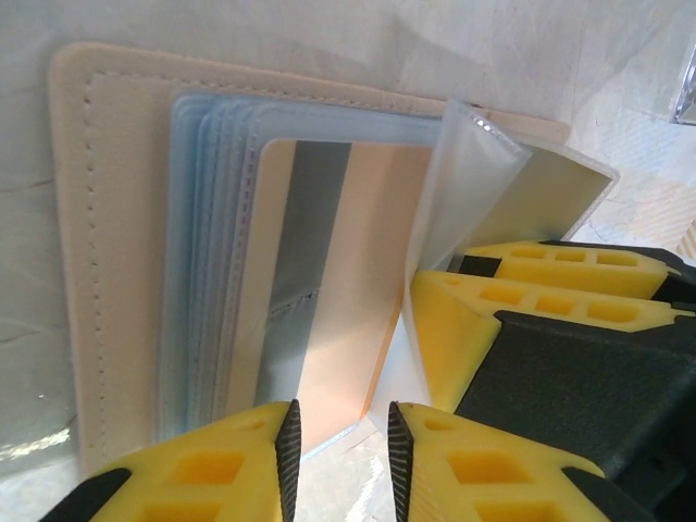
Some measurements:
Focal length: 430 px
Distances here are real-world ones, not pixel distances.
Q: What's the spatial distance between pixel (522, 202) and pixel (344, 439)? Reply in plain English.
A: Around 10.7 centimeters, point to point.
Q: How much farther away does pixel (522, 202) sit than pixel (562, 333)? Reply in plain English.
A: Looks like 6.1 centimeters.
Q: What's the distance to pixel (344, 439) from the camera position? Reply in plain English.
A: Around 15.9 centimeters.
